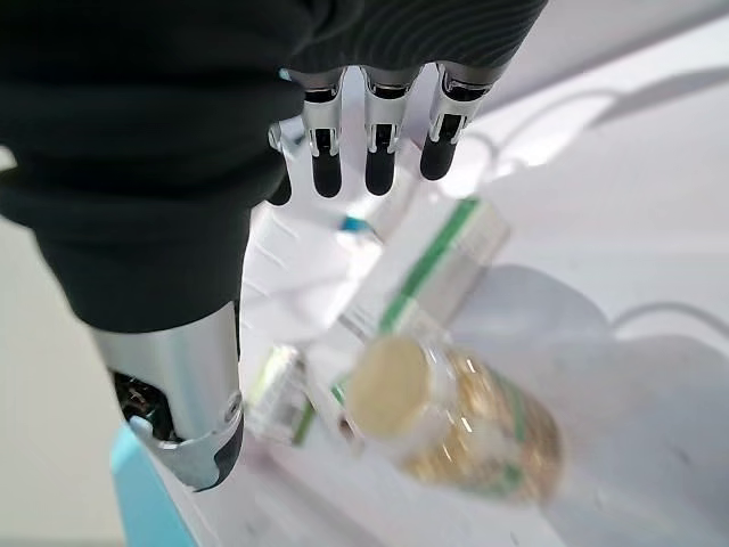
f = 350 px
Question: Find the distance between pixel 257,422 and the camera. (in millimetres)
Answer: 266 mm from the camera.

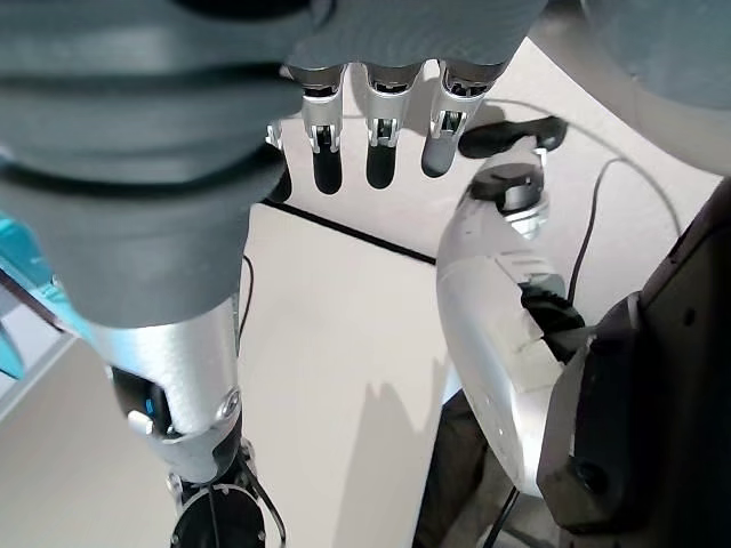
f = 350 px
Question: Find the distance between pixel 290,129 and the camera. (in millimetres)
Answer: 949 mm from the camera.

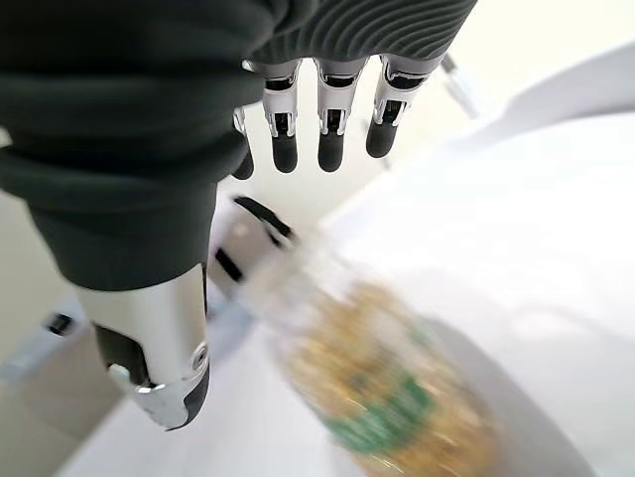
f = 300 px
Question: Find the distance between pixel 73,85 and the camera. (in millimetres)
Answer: 41 mm from the camera.

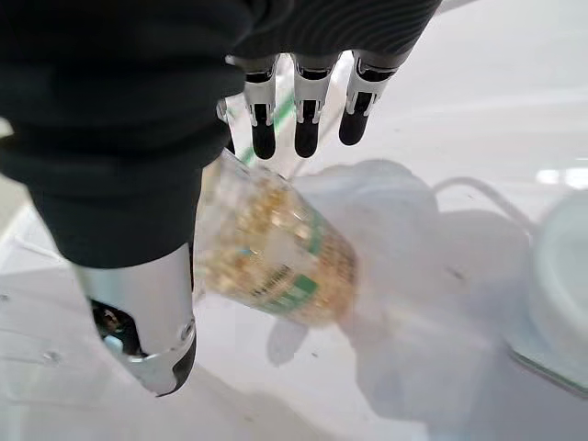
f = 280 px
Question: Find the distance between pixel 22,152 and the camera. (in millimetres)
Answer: 45 mm from the camera.

